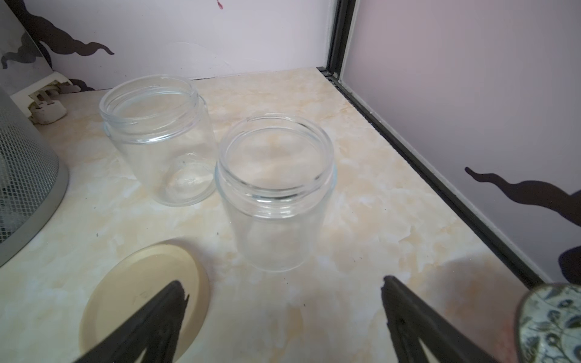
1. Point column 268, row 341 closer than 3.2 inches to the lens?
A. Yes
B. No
B
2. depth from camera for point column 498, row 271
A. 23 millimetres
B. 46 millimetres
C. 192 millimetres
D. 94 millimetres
C
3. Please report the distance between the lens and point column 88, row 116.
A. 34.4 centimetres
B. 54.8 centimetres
A
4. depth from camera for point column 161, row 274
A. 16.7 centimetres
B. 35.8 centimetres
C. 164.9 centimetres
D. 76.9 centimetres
A
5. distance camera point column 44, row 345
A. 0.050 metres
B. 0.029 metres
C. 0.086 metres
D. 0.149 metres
D
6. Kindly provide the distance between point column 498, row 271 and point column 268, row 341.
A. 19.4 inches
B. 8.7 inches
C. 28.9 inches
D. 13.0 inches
B
